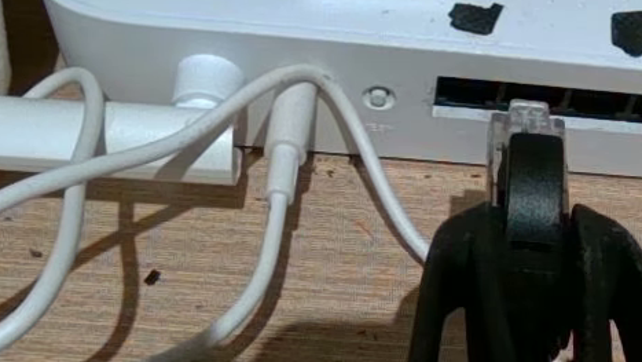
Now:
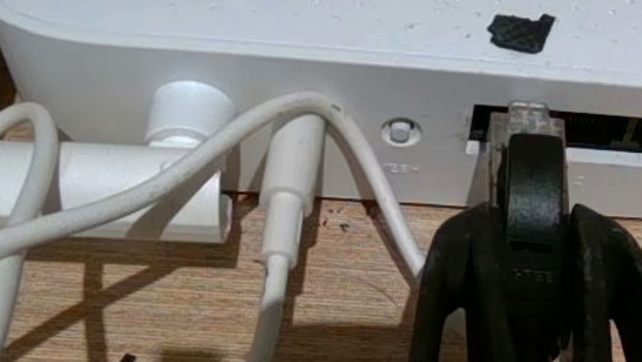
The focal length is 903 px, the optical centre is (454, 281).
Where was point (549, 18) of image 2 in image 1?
[498, 6]
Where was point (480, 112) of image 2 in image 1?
[444, 83]
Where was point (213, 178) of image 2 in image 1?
[227, 132]
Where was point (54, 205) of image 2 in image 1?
[101, 152]
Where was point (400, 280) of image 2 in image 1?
[377, 218]
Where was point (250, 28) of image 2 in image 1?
[256, 10]
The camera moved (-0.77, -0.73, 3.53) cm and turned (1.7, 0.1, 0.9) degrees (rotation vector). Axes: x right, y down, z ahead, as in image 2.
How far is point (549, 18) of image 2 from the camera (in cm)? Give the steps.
In image 1: (498, 6)
Lens distortion: small
Without the rotation = (498, 6) rotated by (-1.7, -0.1, -0.9) degrees = (492, 34)
Disparity in x = 492 - 549 = -57 px
Pixels from centre = 492 - 454 = 38 px
Depth = (focal length * move right - pixels from centre * move ahead) / disparity = (903 * (-0.77) - 38 * 3.53) / (-57) = (-695.31 - 134.14) / (-57) = -829.45 / (-57) = 14.6 cm
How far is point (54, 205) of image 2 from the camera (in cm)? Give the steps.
In image 1: (101, 152)
Lens distortion: small
Without the rotation = (101, 152) rotated by (-1.7, -0.1, -0.9) degrees = (99, 185)
Disparity in x = 99 - 54 = 45 px
Pixels from centre = 99 - 454 = -355 px
Depth = (focal length * move right - pixels from centre * move ahead) / disparity = (903 * (-0.77) - (-355) * 3.53) / 45 = (-695.31 - (-1253.15)) / 45 = 557.84 / 45 = 12.4 cm
